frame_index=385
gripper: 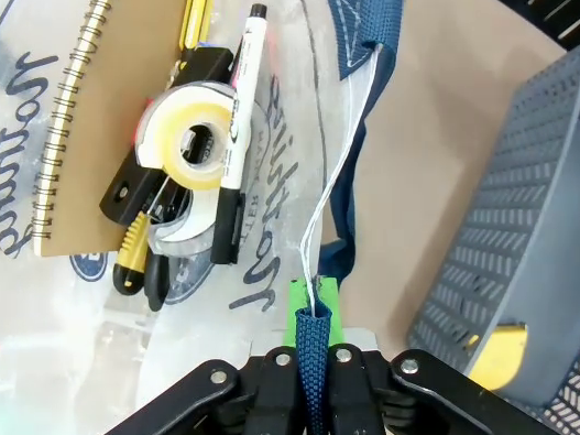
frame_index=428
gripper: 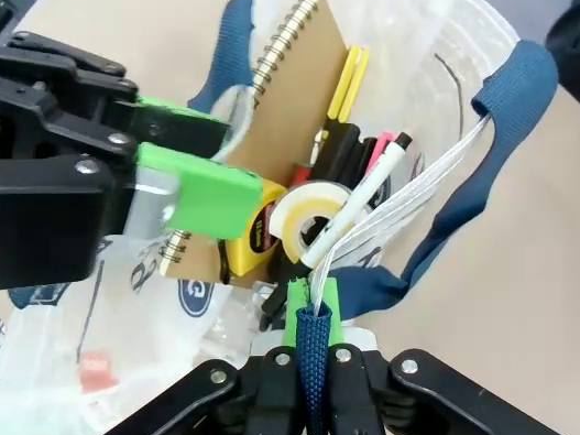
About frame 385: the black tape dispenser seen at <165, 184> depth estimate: 22.1 cm
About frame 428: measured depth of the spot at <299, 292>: 13.9 cm
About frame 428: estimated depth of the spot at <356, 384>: 9.2 cm
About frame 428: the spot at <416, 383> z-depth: 9.1 cm
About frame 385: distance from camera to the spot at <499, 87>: 34.6 cm
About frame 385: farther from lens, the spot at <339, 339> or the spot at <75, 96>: the spot at <75, 96>
